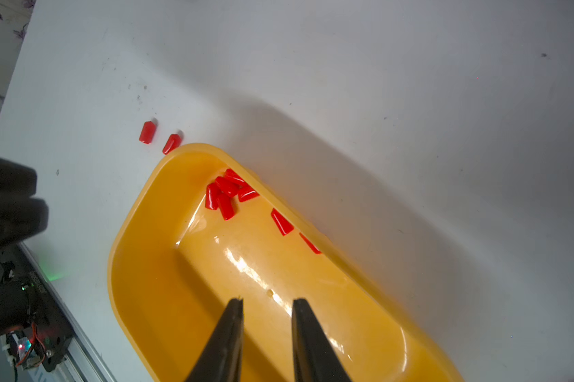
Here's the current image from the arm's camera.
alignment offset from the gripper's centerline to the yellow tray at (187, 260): left by 7.9 centimeters / down by 8.7 centimeters
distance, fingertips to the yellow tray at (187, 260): 16.6 centimeters
